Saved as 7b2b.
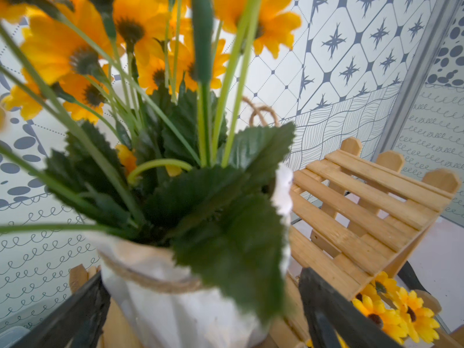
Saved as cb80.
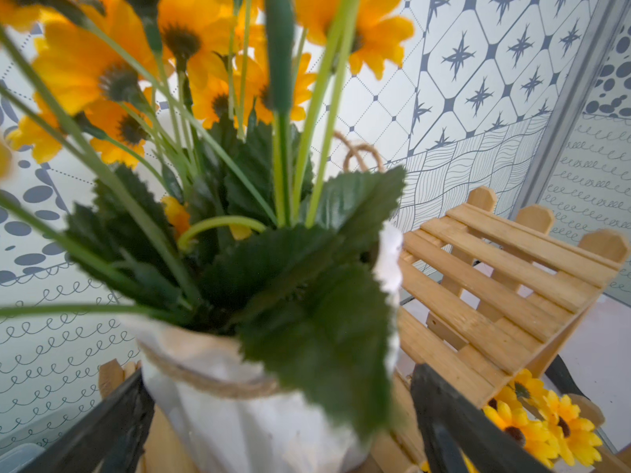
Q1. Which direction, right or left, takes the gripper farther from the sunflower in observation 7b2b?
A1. Left.

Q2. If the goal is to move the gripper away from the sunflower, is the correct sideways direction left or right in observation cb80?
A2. Left.

